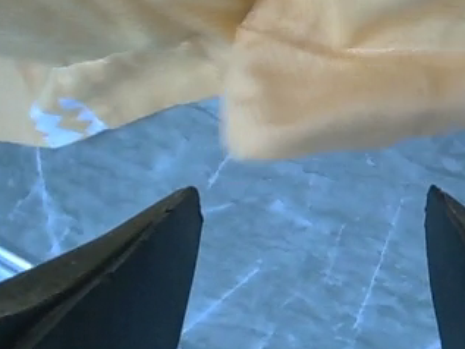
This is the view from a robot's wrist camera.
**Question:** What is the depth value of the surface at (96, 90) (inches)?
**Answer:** Somewhere near 11.6 in.

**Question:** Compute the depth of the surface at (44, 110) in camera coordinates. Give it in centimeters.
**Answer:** Estimated at 32.8 cm.

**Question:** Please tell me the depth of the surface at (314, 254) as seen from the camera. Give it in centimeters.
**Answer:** Maybe 29.3 cm.

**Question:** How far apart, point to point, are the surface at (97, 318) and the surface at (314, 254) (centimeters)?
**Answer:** Approximately 21.0 cm.

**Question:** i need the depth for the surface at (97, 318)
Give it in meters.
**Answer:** The camera is 0.093 m from the surface at (97, 318).

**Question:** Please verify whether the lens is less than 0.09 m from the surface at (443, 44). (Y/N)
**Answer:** N

